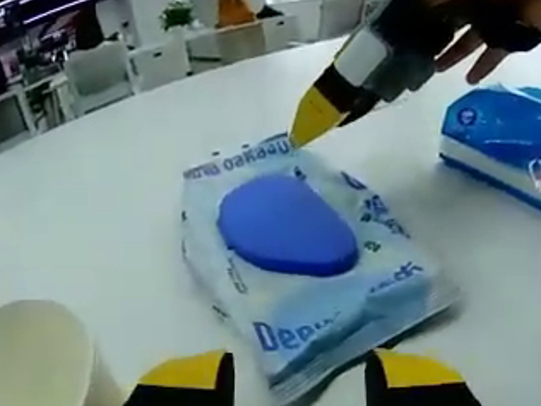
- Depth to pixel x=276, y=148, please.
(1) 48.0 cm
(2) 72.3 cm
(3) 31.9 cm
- 3
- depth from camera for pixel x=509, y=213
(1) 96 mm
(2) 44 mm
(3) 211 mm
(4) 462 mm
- 3
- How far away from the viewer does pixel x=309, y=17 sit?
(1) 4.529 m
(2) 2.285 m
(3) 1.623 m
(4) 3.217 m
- 4
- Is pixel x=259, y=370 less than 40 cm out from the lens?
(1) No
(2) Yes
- 2
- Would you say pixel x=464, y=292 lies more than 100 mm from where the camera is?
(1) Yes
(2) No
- 1
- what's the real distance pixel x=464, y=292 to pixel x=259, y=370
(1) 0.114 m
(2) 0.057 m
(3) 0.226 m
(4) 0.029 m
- 1
